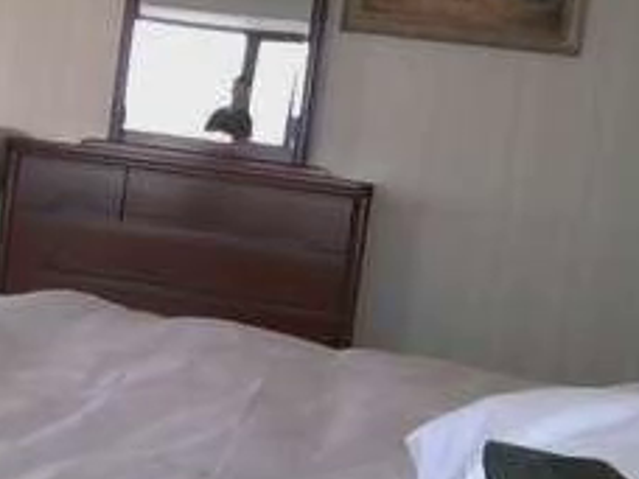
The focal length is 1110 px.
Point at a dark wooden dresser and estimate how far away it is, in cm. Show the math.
Position in the image: (175, 233)
Edge pixels: (8, 206), (359, 263)
Apparent size = √((359 − 8)² + (263 − 206)²) = 356 px
Physical size ≈ 107.4 cm
Distance from the camera = focal length × physical size ÷ apparent size = 1110 × 107.4 ÷ 356 = 334.9 cm
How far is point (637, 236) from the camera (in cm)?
352.1
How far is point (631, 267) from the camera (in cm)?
352.5
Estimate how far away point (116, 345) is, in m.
1.56
